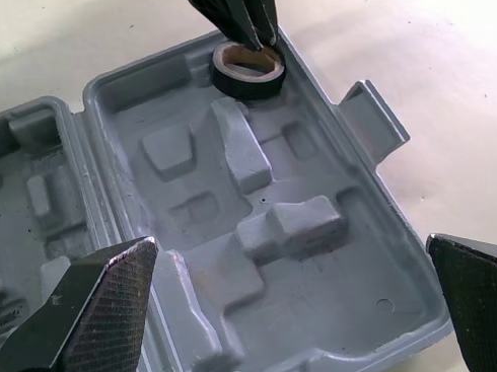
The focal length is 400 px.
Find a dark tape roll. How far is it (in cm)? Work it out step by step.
Pixel: (263, 83)
Edges: (211, 67), (284, 78)
Span in the image = √((284 − 211)² + (78 − 67)²) = 74 px
Physical span ≈ 4.0 cm
Depth = focal length × physical span / span in the image = 400 × 4.0 / 74 = 21.6 cm
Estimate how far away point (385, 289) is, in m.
0.181
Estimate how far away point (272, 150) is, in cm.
21.2
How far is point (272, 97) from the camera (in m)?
0.223
